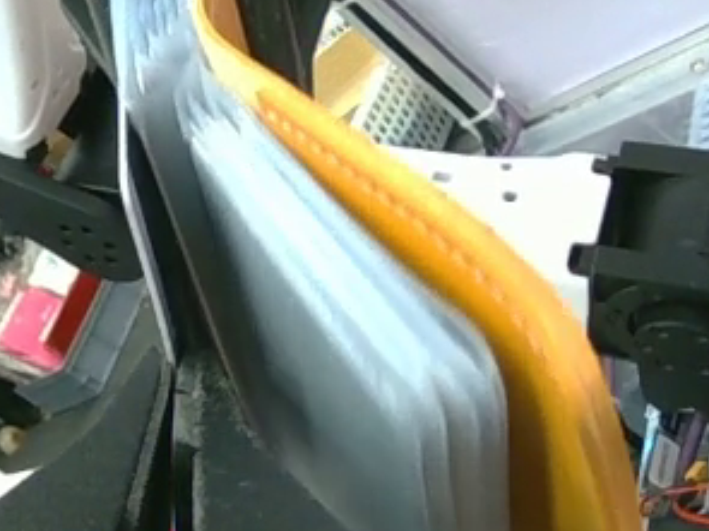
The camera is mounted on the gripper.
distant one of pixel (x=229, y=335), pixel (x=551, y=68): pixel (x=551, y=68)
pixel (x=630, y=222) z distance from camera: 0.415 meters
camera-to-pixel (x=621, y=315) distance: 0.409 meters
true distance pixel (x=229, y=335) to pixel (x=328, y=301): 0.031 meters
